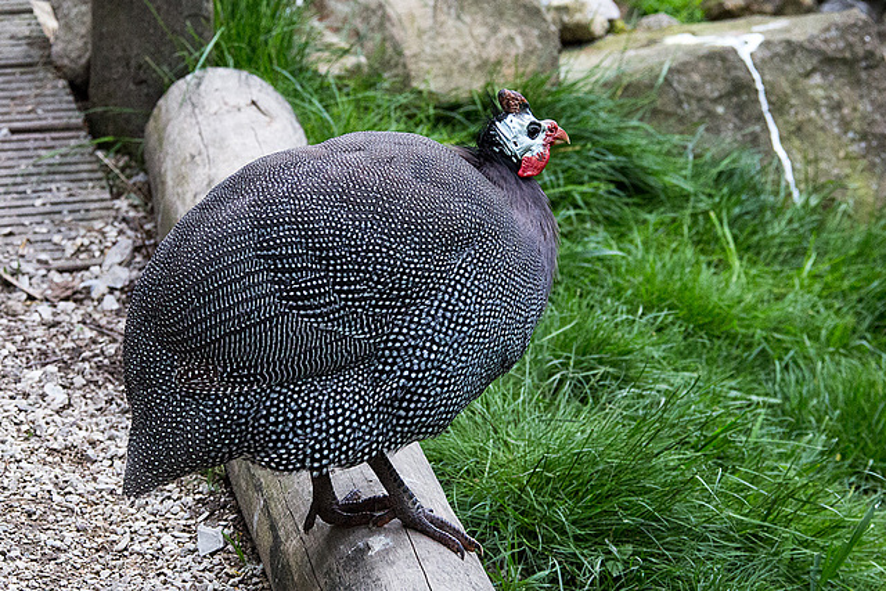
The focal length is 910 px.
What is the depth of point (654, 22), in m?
5.98
